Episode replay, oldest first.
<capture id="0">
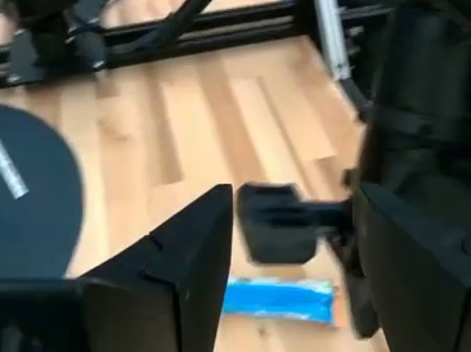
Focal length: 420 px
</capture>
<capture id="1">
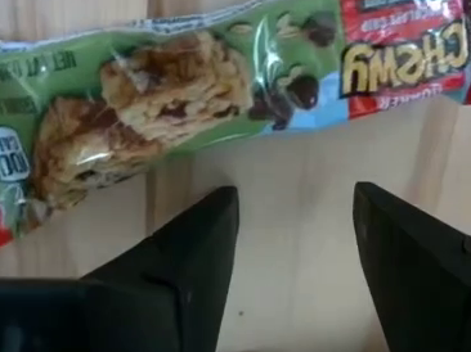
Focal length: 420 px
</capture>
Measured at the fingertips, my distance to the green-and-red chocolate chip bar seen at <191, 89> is 4 cm.
